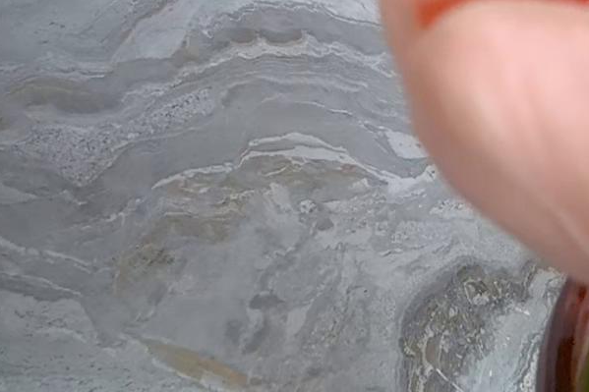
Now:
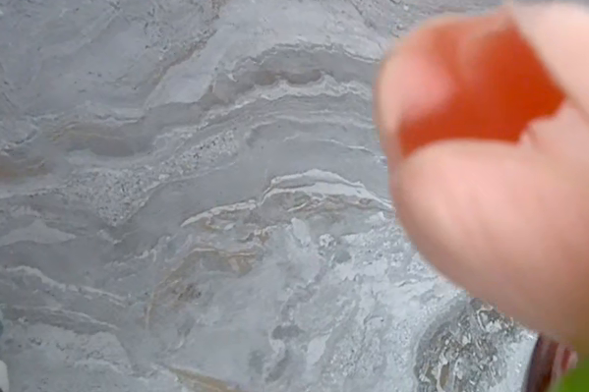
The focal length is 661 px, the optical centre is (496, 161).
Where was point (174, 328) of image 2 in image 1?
[144, 296]
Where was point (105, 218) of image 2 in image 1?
[69, 178]
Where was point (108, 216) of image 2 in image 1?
[72, 176]
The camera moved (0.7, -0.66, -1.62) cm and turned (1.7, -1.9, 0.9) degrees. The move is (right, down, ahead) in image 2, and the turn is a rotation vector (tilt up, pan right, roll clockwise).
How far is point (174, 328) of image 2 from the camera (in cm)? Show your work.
Same point in image 1: (144, 296)
Lens distortion: small, but non-square pixels can throw off triangulation
Estimated depth ≈ 31.2 cm
